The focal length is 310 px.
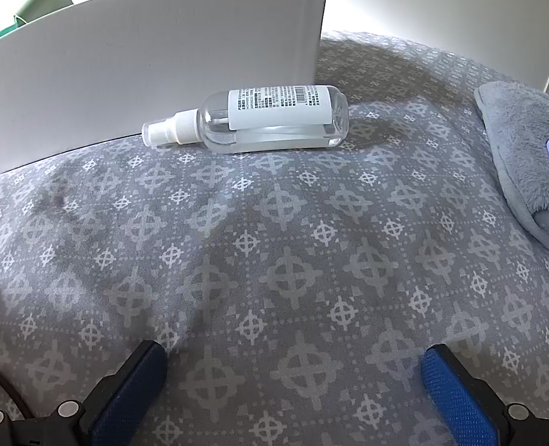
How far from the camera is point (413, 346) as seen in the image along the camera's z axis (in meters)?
0.109

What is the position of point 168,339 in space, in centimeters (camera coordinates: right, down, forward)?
(-4.3, 4.6, 11.2)

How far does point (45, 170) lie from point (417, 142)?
0.289m

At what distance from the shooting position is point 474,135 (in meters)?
0.230

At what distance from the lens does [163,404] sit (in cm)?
9.4

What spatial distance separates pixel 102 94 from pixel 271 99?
0.122 metres

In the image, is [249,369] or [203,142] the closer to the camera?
[249,369]

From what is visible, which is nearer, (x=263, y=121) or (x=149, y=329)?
(x=149, y=329)

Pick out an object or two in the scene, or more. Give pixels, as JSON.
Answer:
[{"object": "clear spray bottle", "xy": [255, 121]}, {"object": "folded grey towel", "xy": [534, 143]}]

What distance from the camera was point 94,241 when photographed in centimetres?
14.4

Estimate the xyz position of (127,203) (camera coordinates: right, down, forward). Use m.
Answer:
(-0.085, -0.012, 0.162)

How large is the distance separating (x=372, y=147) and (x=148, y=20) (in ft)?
0.561

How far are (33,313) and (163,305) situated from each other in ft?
0.251

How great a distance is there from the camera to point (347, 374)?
103mm

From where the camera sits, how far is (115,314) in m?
0.117

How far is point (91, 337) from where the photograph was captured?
11.0 centimetres

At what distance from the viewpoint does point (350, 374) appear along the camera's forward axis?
0.103 m

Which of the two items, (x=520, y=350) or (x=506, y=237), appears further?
(x=506, y=237)
